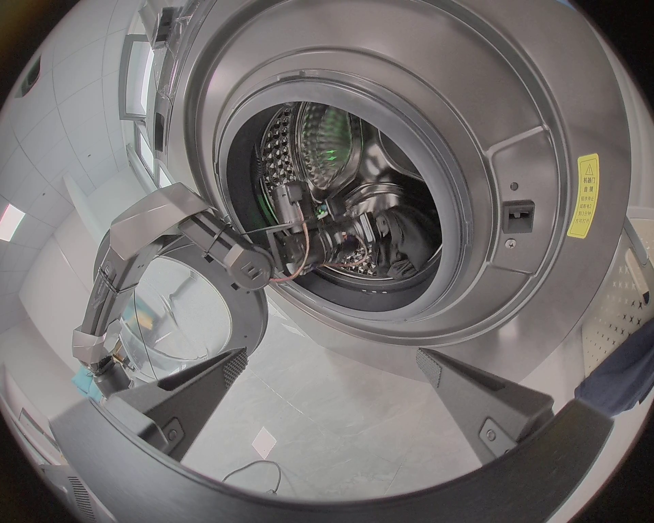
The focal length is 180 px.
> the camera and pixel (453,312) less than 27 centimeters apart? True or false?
True.
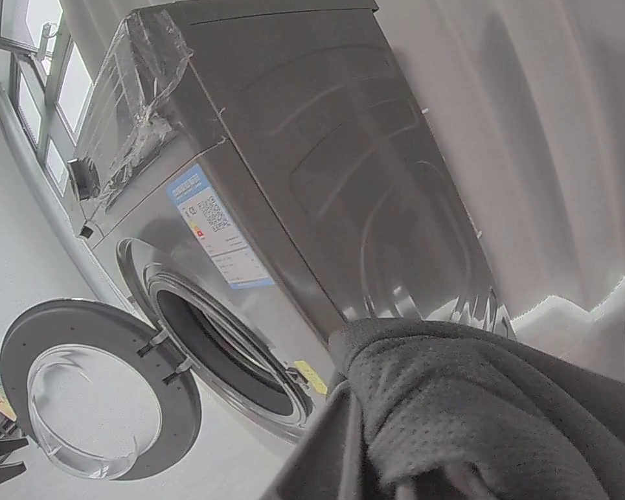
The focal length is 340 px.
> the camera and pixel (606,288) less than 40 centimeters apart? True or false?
False.
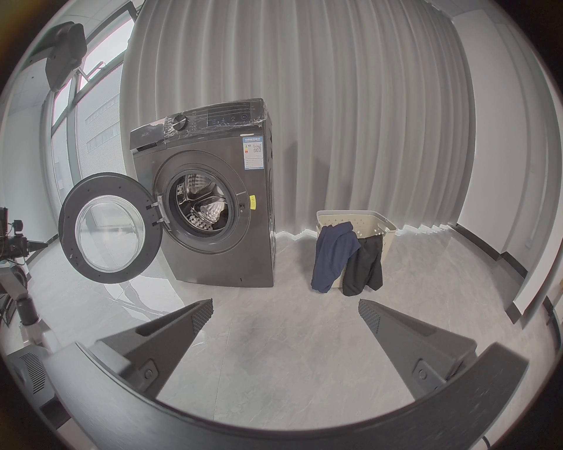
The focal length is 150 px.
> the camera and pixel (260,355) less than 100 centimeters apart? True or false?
True.
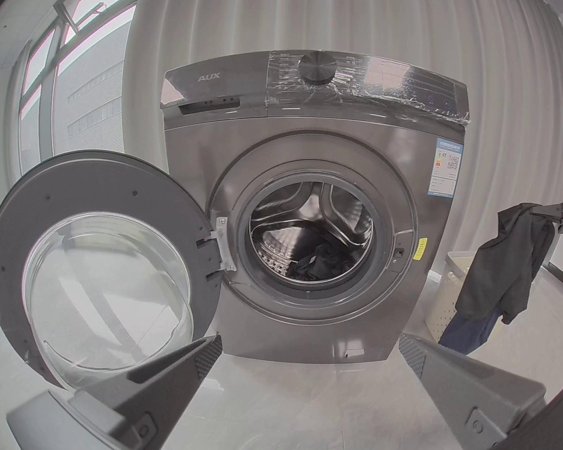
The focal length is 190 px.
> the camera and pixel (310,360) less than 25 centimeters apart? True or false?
False.
